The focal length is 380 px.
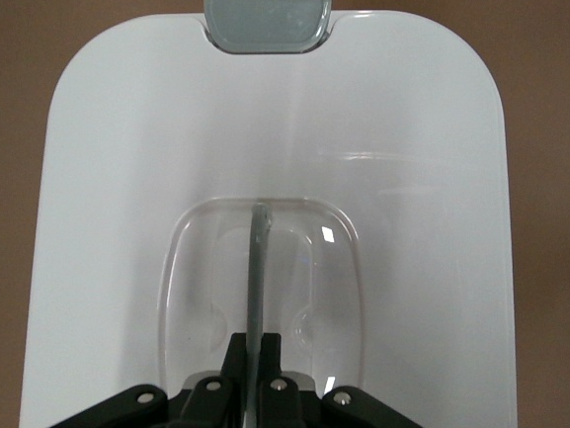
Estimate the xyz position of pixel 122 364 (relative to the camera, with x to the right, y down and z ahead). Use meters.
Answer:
(-0.076, 0.070, 0.176)

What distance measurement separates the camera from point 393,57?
0.182 meters

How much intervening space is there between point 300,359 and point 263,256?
2.33 inches

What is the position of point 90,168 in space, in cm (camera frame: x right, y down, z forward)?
(-9.4, -2.2, 18.3)

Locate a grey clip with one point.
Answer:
[268,22]

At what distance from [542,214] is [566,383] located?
0.642ft

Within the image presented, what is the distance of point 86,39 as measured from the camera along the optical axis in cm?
32.8

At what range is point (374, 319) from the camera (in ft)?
0.597

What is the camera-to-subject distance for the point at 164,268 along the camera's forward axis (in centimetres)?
19.2

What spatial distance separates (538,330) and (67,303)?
1.492 feet

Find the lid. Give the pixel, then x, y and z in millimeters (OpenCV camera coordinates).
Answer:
(137, 167), at (-73, -23, 189)

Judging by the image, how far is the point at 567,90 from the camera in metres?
0.390

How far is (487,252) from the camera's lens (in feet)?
0.568

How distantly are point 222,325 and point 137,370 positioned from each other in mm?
44

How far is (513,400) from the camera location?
0.542ft

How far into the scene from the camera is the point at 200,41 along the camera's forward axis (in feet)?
0.612
